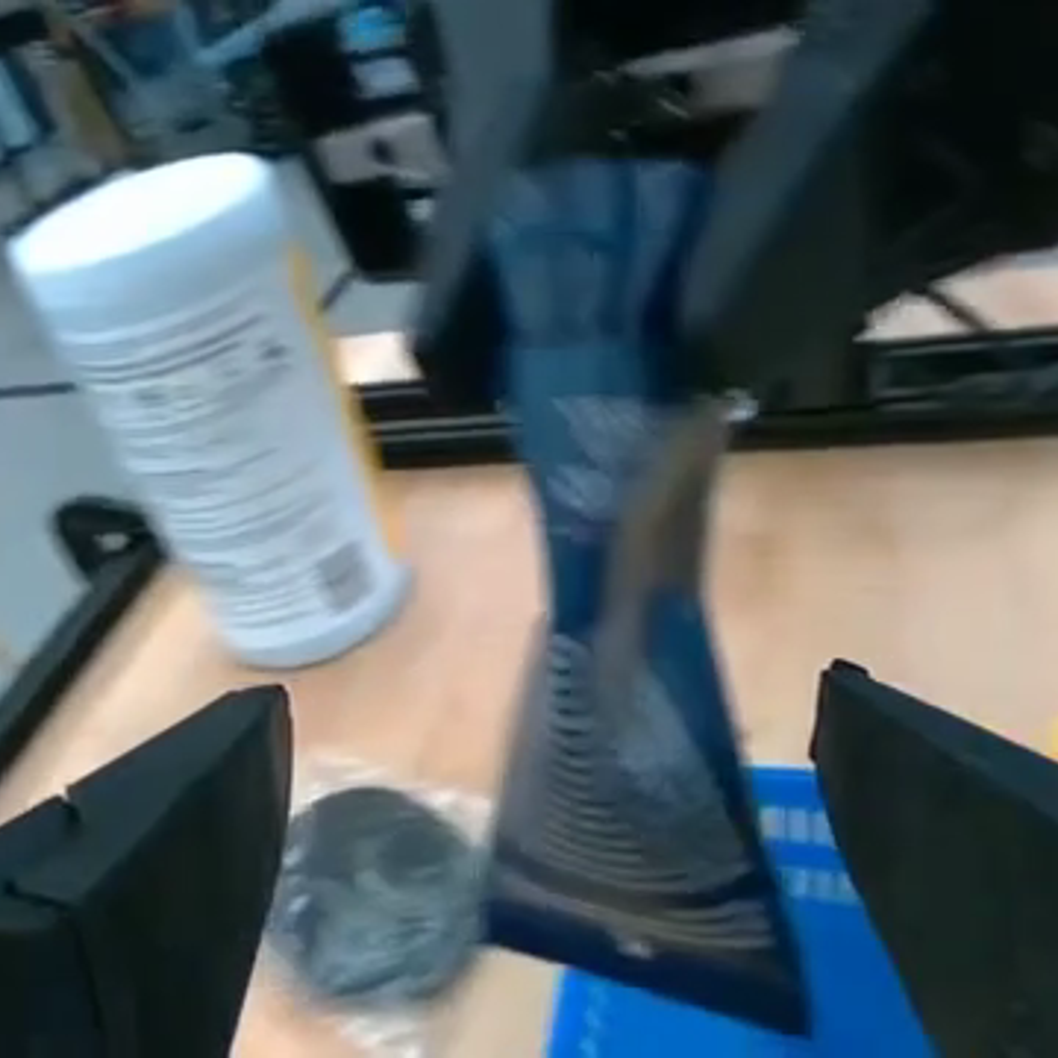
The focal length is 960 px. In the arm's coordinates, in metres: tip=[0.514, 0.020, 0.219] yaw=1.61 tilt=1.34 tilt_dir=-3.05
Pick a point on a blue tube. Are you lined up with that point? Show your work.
Blue tube: pixel (615, 645)
Spot straight below the gripper: (548, 703)
Offset right in the image ≈ 0.009 m
Offset up in the image ≈ -0.002 m
Image right, in the arm's axes = (cos(yaw), sin(yaw)) = (cos(1.61), sin(1.61)) = (-0.039, 0.999)
Image up, in the arm's axes = (-sin(yaw), cos(yaw)) = (-0.999, -0.039)
Move = offset right × image right + offset up × image up = 0.009 × (-0.039, 0.999) + (-0.002) × (-0.999, -0.039) = (0.002, 0.009) m
Target = tip + move = (0.514, 0.020) + (0.002, 0.009) = (0.516, 0.029) m
Length of the move = √(0.002² + 0.009²) = 0.009 m
Lined up (within 0.02 m)? 0.009 < 0.02, so yes
